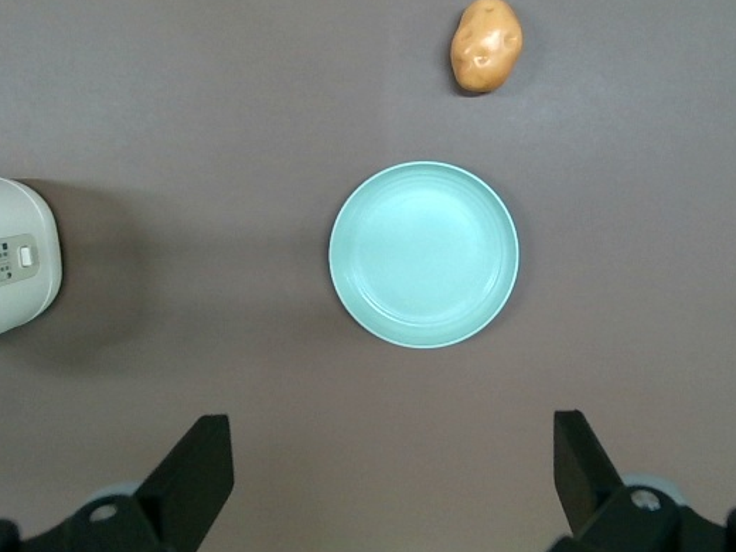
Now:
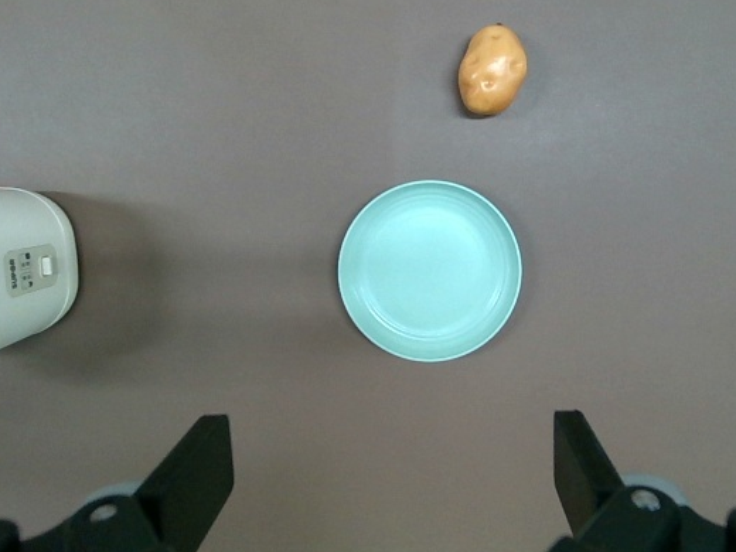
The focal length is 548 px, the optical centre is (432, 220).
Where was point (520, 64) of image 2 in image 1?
[515, 38]
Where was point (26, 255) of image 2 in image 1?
[3, 245]
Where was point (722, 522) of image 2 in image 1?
on the gripper
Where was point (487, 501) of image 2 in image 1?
[486, 488]
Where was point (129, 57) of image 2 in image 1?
[106, 37]
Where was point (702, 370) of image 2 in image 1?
[705, 352]
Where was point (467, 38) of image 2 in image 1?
[460, 11]
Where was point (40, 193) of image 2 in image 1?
[18, 180]
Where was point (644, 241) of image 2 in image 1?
[645, 221]
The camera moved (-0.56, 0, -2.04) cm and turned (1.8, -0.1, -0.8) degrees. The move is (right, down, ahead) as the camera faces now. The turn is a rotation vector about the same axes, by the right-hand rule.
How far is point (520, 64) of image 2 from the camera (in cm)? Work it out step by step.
In image 1: (515, 38)
Lens distortion: small
Without the rotation = (515, 38) rotated by (-1.8, 0.1, 0.8) degrees = (518, 58)
Shift in y = 58 - 64 = -6 px, too small to triangulate
Depth ~ 55.1 cm
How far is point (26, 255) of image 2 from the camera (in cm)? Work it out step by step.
In image 1: (3, 245)
Lens distortion: small
Without the rotation = (3, 245) rotated by (-1.8, 0.1, 0.8) degrees = (3, 256)
Shift in x = 3 - 26 = -23 px
Pixels from centre = 3 - 432 = -429 px
Depth = (focal length * move right - pixels from centre * move ahead) / shift = (548 * (-0.56) - (-429) * (-2.04)) / (-23) = (-306.88 - 875.16) / (-23) = -1182.04 / (-23) = 51.4 cm
